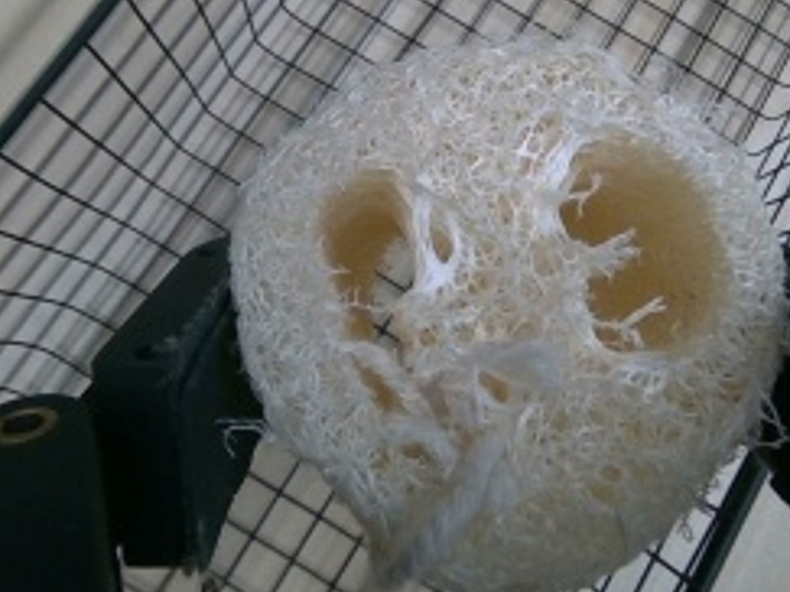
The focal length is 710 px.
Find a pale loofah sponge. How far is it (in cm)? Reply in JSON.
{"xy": [518, 398], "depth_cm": 6.0}
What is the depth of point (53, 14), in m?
0.209
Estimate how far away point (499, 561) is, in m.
0.060
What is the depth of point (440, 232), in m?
0.066
